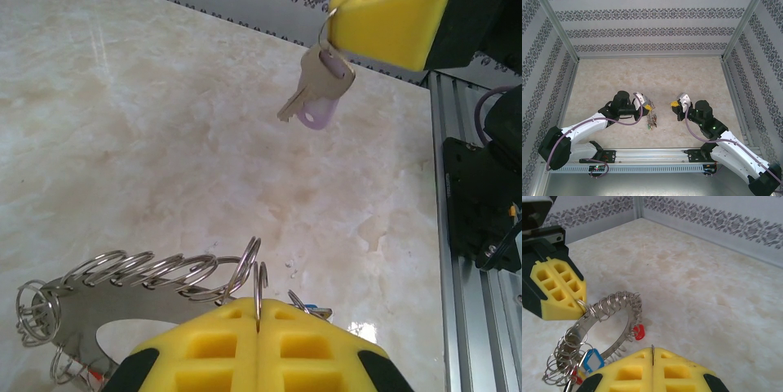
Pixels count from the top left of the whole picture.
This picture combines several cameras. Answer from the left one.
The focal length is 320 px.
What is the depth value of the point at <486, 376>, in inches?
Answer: Around 10.0 in.
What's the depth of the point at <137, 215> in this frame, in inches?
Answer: I'd estimate 11.6 in.
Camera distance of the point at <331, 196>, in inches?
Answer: 13.9 in from the camera.
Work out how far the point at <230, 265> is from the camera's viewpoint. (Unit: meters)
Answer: That's 0.282 m.
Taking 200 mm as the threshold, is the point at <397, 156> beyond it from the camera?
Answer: yep
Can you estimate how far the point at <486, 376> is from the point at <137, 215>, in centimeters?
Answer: Straight line: 32.3 cm.
